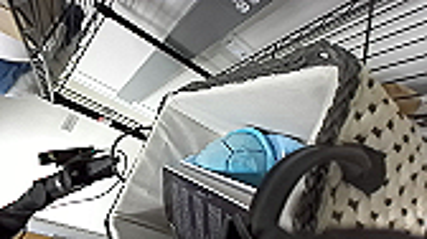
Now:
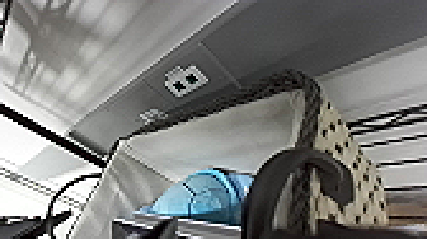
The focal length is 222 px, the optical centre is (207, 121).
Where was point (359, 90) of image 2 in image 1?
out of view
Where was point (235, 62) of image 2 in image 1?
out of view
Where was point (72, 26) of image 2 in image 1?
out of view
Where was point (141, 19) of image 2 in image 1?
out of view
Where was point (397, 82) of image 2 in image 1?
out of view
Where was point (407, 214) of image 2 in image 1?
out of view
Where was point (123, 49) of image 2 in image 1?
out of view
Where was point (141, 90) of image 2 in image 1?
out of view
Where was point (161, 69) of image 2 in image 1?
out of view
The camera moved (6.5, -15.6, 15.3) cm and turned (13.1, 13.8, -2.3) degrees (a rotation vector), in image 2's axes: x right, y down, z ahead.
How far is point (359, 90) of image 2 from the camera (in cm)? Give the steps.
Match in image 1: out of view, so can't triangulate
Depth: about 30.0 cm
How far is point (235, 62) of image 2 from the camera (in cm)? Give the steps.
Match in image 1: out of view, so can't triangulate
Depth: about 27.2 cm
